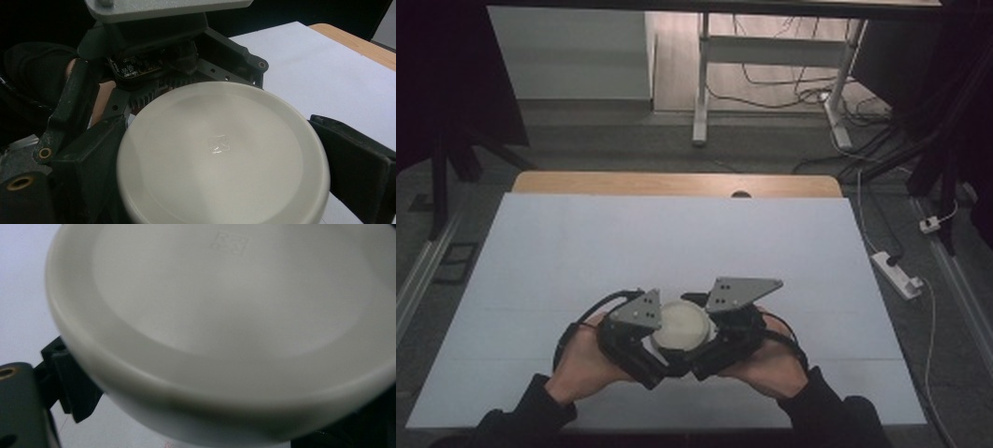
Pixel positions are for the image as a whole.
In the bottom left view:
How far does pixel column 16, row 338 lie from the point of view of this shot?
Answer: about 22.3 cm
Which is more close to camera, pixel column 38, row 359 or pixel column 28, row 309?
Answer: pixel column 38, row 359
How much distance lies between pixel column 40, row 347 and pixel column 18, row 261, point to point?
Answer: about 16.6 cm
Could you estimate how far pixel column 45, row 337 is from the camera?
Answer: about 22.6 cm
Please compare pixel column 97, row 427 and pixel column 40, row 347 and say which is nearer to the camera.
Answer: pixel column 97, row 427
